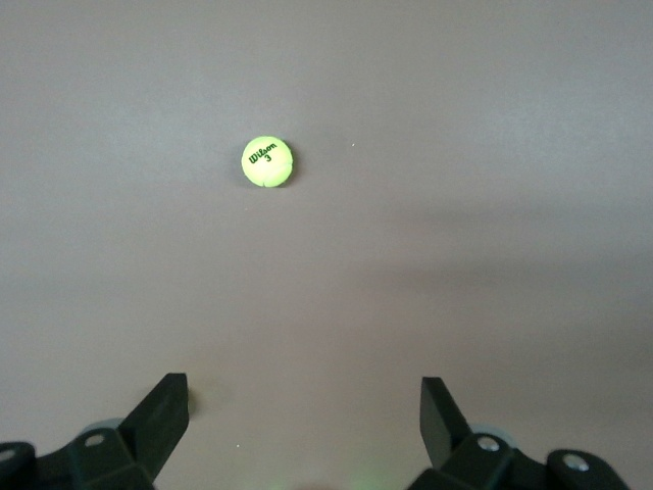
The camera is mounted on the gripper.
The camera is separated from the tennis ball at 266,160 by 51.5 centimeters.
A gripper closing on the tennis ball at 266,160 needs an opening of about 6.6 centimeters.
